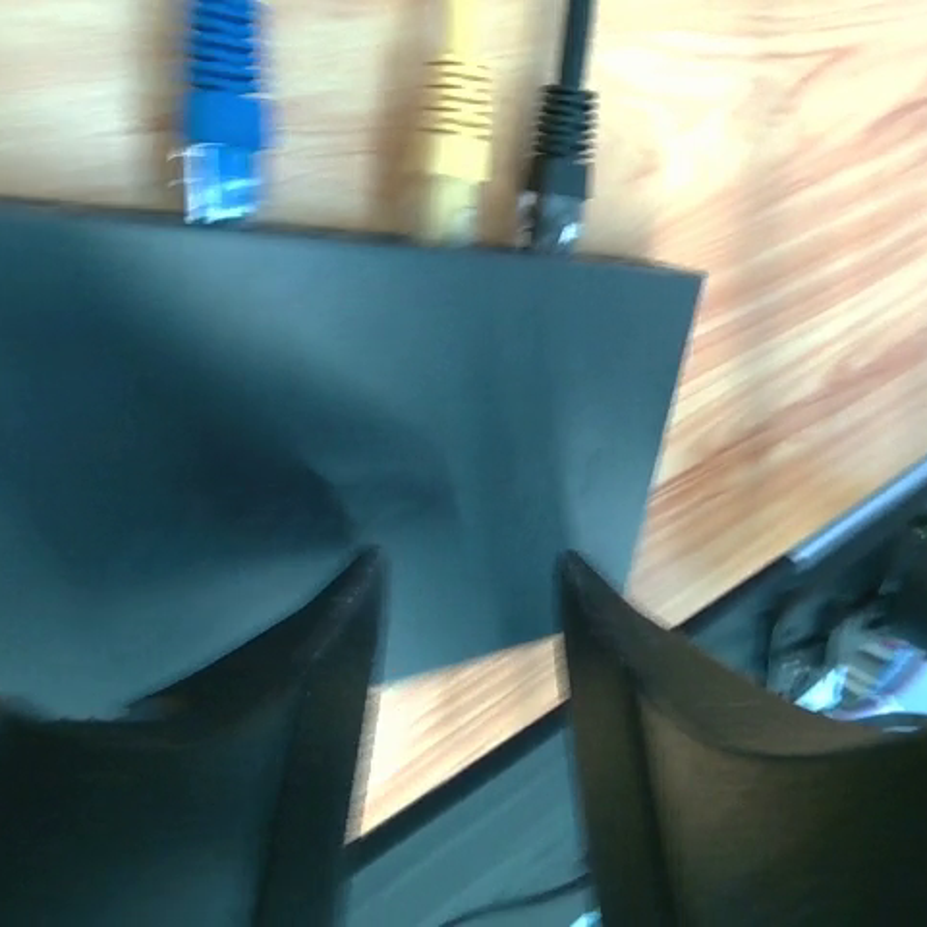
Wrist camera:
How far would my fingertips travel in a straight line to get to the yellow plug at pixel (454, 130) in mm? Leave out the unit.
85
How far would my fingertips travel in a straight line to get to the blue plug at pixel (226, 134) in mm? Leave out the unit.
88
